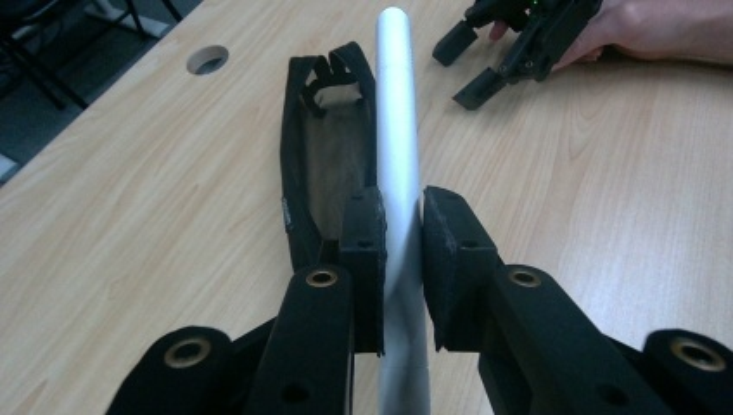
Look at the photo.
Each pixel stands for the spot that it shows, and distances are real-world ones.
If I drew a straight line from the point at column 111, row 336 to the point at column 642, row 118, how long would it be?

0.452 meters

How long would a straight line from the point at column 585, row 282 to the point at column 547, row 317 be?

0.224 meters

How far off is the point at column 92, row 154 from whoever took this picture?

0.372 meters

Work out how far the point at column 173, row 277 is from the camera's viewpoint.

0.291 meters

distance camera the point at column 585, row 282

0.251 meters

